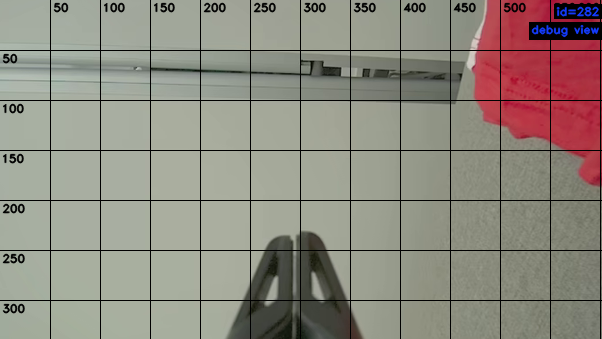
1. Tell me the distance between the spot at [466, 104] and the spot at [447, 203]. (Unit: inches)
Looks like 3.4 inches.
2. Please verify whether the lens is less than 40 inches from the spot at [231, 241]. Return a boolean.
True
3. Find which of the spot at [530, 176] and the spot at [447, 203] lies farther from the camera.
The farther one is the spot at [447, 203].
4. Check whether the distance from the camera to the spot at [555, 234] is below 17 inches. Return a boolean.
True
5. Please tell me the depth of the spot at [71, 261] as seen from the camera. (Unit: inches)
The depth is 32.1 inches.
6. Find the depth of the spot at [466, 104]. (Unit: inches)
Close to 15.0 inches.
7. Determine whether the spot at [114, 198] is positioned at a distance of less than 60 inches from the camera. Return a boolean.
True
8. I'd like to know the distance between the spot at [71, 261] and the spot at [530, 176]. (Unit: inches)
Looks like 32.6 inches.
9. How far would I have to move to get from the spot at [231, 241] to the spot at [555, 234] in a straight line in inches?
25.3 inches
